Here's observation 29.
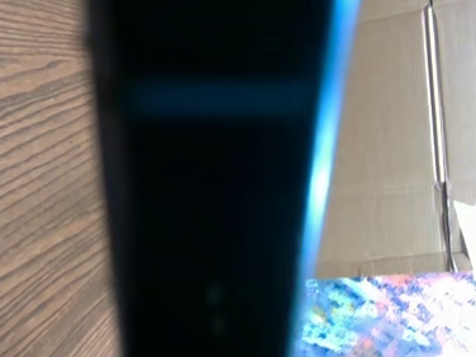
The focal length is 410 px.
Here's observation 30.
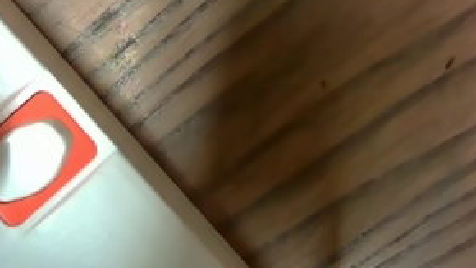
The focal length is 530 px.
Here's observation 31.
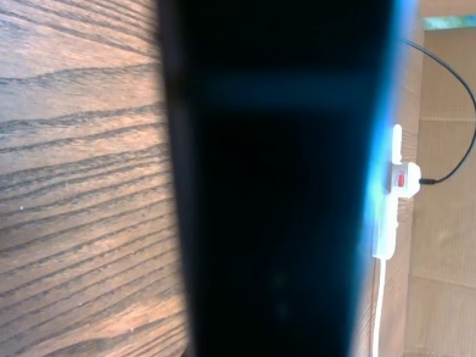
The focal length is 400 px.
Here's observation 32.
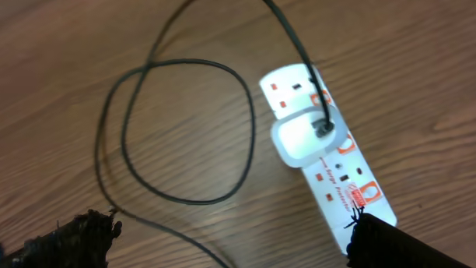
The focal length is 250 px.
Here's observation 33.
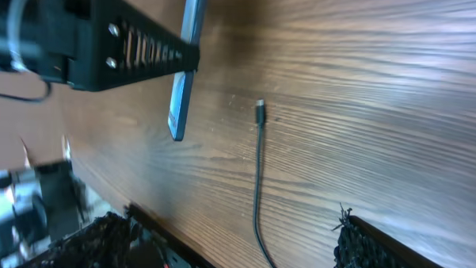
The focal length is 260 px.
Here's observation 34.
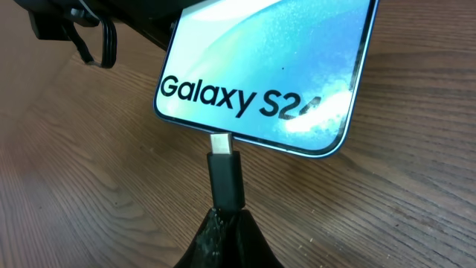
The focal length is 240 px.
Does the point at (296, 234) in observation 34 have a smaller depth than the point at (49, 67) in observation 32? Yes.
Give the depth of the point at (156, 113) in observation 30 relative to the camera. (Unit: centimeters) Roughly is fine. 11
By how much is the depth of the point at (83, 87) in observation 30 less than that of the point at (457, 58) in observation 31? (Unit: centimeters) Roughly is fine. 76
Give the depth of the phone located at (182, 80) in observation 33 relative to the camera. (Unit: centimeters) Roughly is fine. 22
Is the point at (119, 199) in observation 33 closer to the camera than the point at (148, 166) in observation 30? No.
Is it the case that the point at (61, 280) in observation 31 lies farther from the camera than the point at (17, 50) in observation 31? Yes.
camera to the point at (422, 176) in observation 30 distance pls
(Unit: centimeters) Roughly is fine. 12
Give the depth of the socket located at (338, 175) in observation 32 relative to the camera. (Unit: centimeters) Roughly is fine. 26
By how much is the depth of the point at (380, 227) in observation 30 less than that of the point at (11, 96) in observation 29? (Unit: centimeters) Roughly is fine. 13
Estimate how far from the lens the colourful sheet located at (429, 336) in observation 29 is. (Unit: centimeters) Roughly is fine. 107
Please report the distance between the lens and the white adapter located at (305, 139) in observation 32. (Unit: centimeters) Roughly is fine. 24
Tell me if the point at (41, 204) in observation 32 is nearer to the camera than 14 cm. No.
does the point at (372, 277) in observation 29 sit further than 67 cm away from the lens Yes.
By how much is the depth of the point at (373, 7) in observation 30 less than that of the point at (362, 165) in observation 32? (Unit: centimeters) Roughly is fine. 15
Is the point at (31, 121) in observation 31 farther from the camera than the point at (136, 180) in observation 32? No.
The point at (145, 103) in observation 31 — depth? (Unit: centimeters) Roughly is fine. 19
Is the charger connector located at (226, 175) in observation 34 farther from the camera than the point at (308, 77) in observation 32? No.
